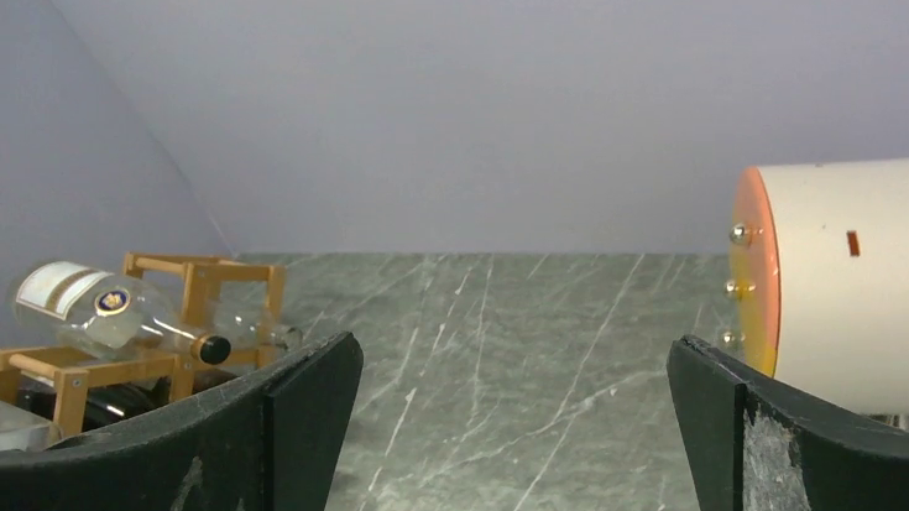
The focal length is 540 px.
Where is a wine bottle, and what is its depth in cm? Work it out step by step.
Location: (103, 309)
Edges: (110, 359), (129, 278)
Apparent span = sqrt((129 - 110)^2 + (359 - 278)^2) = 83 px
Physical span: about 8.6 cm
Depth = focal length * physical span / apparent span = 540 * 8.6 / 83 = 56.0 cm
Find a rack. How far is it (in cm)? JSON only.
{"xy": [20, 365], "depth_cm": 53.2}
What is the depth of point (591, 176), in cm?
75.3
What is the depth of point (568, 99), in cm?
68.4
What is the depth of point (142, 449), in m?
0.07
